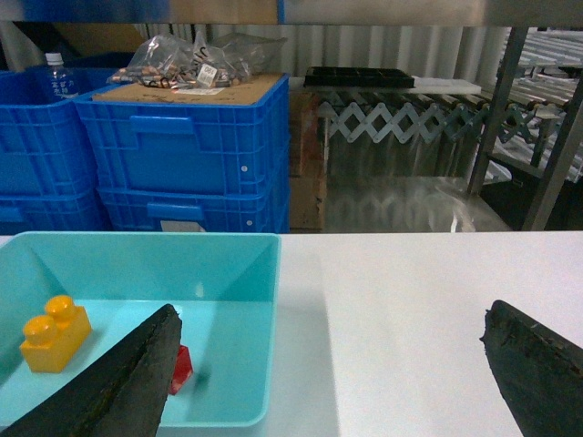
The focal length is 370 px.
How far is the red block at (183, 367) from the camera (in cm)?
37.0
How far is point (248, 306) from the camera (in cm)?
46.9
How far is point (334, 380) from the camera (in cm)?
38.5
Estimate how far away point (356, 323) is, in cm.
45.6
